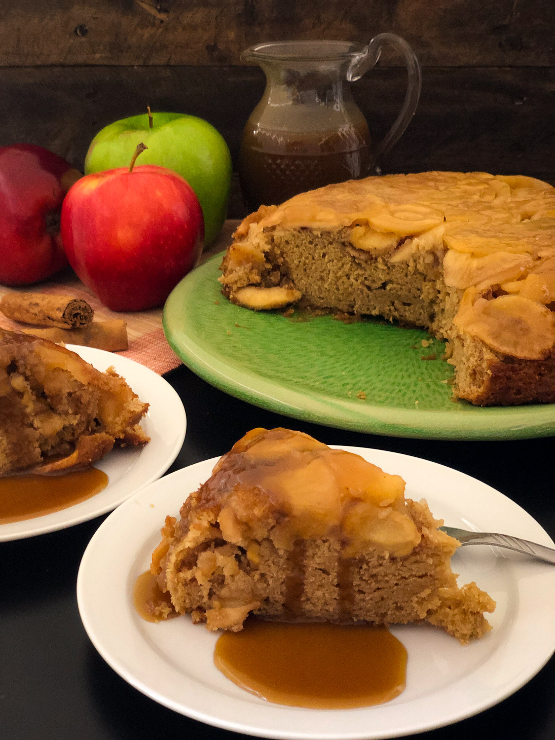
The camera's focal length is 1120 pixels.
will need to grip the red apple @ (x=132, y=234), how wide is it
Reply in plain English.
Measured across, the red apple @ (x=132, y=234) comes to 7.8cm.

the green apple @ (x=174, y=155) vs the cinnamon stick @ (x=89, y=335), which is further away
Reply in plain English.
In this photo, of the green apple @ (x=174, y=155) and the cinnamon stick @ (x=89, y=335), the more distant one is the green apple.

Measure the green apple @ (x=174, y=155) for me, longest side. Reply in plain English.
The longest measurement of the green apple @ (x=174, y=155) is around 8.3cm.

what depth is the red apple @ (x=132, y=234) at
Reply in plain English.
From the viewpoint of this photo, the red apple @ (x=132, y=234) is 60.2cm away.

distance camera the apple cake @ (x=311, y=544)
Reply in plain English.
The distance from the camera to the apple cake @ (x=311, y=544) is 38.9cm.

